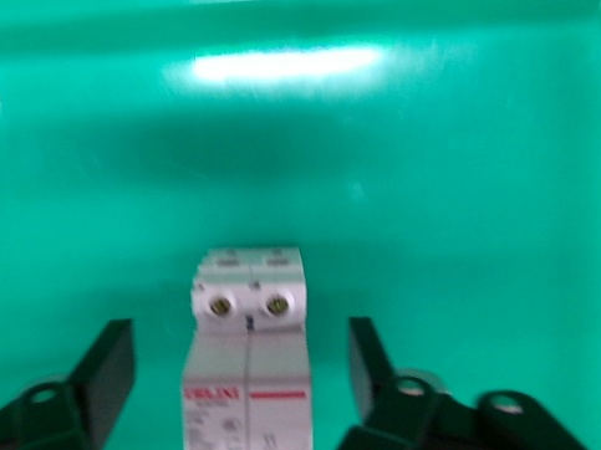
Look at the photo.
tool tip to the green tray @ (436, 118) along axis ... 1.1 inches
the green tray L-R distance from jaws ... Right: 2.9 inches
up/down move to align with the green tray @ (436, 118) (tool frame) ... Up: 2.9 inches
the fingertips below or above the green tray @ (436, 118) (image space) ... Below
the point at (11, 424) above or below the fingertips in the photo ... Below
